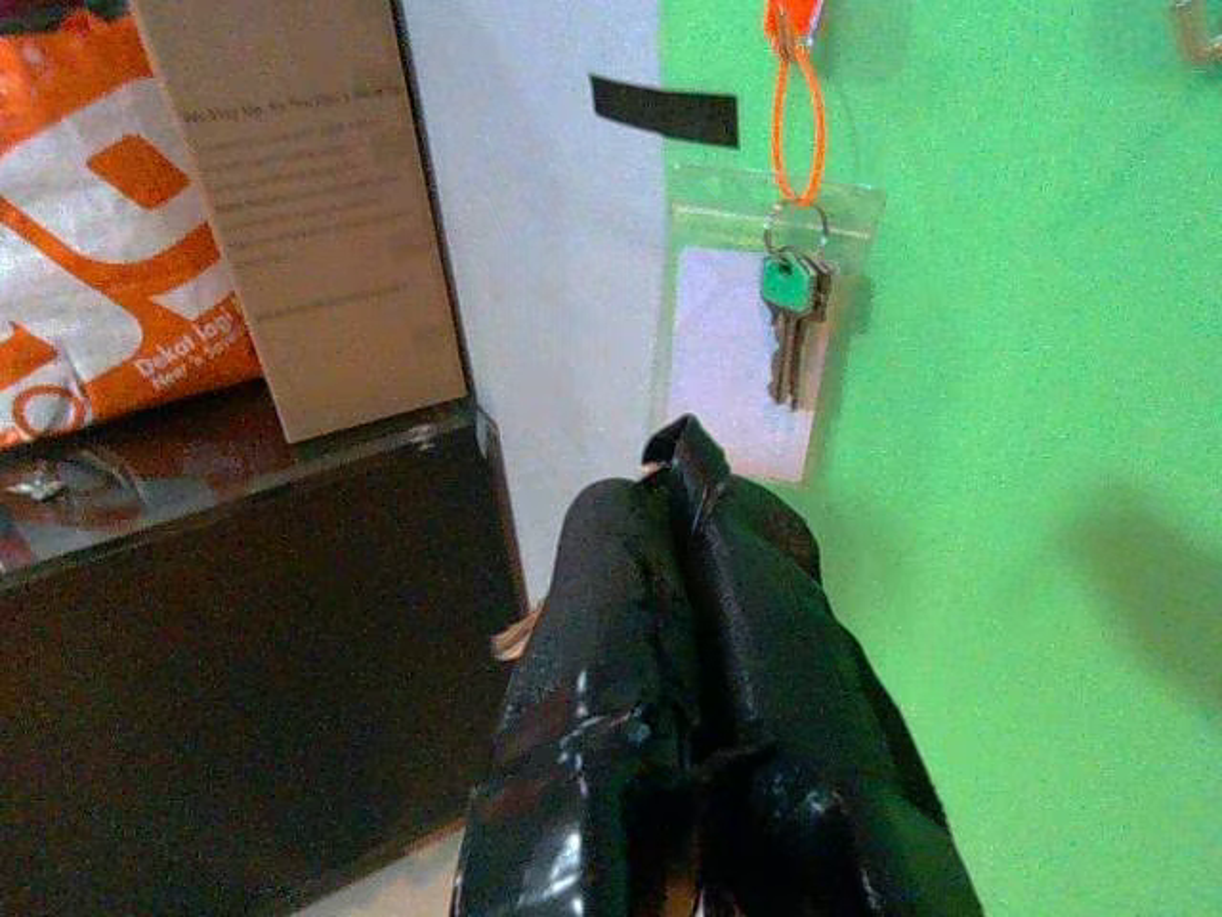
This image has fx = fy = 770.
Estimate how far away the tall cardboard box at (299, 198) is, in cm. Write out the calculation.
Physical size ≈ 15.8 cm
Edges: (213, 222), (423, 164)
Apparent size = sqrt((423 - 213)^2 + (222 - 164)^2) = 218 px
Distance = focal length * physical size / apparent size = 770 * 15.8 / 218 = 55.8 cm
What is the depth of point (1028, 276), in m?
0.186
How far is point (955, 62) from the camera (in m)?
0.187
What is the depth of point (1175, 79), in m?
0.148
